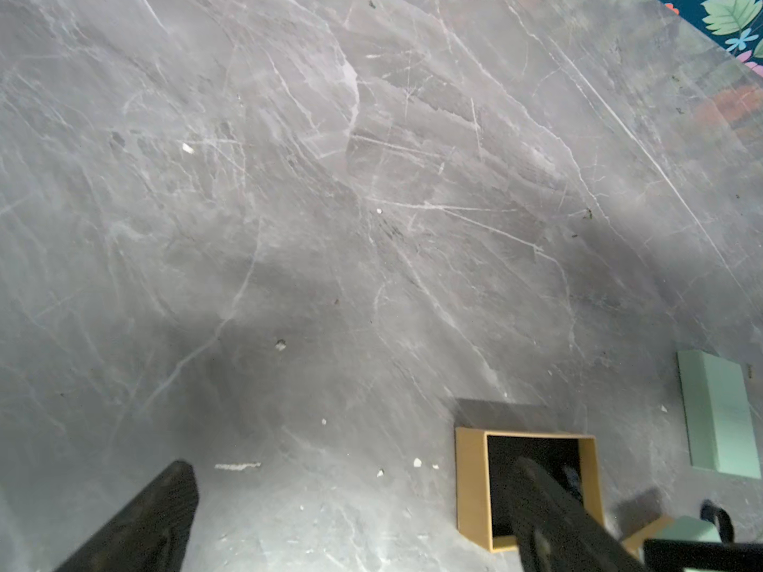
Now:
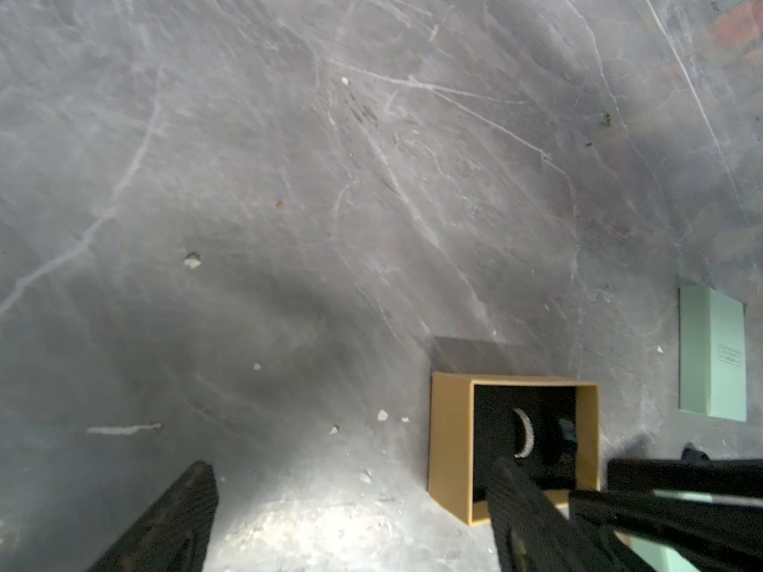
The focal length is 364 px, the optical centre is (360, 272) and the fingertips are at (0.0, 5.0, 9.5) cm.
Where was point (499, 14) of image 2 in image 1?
[490, 147]
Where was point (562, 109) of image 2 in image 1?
[549, 211]
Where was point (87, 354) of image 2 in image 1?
[216, 412]
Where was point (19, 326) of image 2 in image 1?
[177, 392]
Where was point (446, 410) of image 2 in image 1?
[466, 458]
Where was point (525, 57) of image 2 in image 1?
[513, 175]
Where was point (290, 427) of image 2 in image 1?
[347, 469]
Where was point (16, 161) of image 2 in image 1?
[179, 286]
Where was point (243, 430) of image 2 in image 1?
[315, 470]
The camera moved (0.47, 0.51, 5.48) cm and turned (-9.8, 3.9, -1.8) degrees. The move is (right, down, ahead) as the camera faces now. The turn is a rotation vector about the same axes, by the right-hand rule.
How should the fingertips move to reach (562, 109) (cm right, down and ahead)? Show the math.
Match in image 1: (549, 211)
Lens distortion: small, but non-square pixels can throw off triangulation
Depth by eye: about 21.7 cm
Right of the camera: about 12.1 cm
Down from the camera: about -9.1 cm
Offset = (right, down, depth) - fingertips = (12.1, -9.1, 21.7) - (0.0, 5.0, 9.5) = (12.1, -14.1, 12.2) cm
If I closed now, would that point be between the fingertips? no
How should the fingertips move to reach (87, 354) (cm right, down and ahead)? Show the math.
Match in image 1: (216, 412)
Lens distortion: small
Without the rotation = (216, 412) rotated by (9.8, -3.9, 1.8) degrees = (191, 343)
Disparity in x = 191 - 87 = 104 px
Pixels from centre = 191 - 360 = -169 px
Depth = (focal length * move right - pixels from centre * move ahead) / disparity = (364 * 0.47 - (-169) * 5.48) / 104 = (171.08 - (-926.12)) / 104 = 1097.2 / 104 = 10.6 cm
Right of the camera: about -7.9 cm
Down from the camera: about 2.2 cm
Offset = (right, down, depth) - fingertips = (-7.9, 2.2, 10.6) - (0.0, 5.0, 9.5) = (-7.9, -2.8, 1.1) cm
If I closed now, would that point be between the fingertips? no
